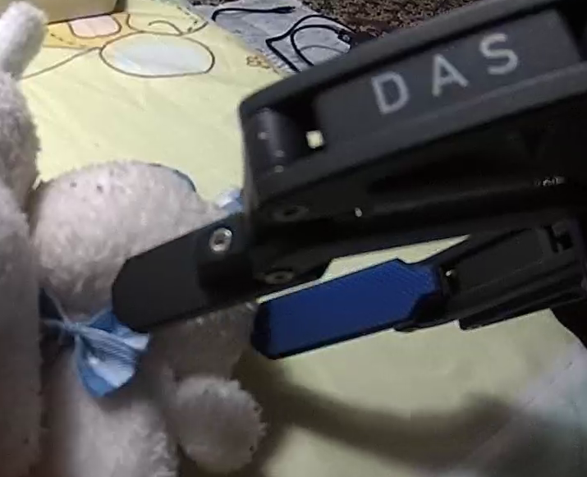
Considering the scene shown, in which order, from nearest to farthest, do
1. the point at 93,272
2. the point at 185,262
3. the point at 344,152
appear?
the point at 344,152
the point at 185,262
the point at 93,272

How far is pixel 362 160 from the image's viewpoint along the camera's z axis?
8.6 centimetres

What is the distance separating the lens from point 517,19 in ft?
0.269

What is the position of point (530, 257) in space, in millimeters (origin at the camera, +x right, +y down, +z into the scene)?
(62, 3, 152)

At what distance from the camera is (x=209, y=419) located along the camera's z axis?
15.5 centimetres

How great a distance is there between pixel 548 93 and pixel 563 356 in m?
0.210

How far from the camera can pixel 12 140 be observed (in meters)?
0.153

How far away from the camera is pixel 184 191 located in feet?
0.566

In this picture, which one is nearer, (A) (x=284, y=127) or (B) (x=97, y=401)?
(A) (x=284, y=127)

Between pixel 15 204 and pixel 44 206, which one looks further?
pixel 44 206

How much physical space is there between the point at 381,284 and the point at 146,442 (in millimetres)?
76

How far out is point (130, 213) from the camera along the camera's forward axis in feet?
0.521

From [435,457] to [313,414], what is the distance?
4.7 centimetres

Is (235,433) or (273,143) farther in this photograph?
(235,433)

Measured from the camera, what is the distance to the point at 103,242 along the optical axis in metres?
0.154

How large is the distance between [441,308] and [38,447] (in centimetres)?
11.3

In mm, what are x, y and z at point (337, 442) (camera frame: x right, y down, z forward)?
(16, 68, 198)

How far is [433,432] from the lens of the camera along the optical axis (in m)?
0.210

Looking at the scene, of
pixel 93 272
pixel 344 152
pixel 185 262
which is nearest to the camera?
pixel 344 152

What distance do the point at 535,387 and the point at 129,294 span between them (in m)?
0.181

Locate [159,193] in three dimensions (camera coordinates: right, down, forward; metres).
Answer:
(-0.036, -0.013, 0.166)

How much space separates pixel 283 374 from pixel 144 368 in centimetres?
7.0

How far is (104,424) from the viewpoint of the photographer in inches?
5.48
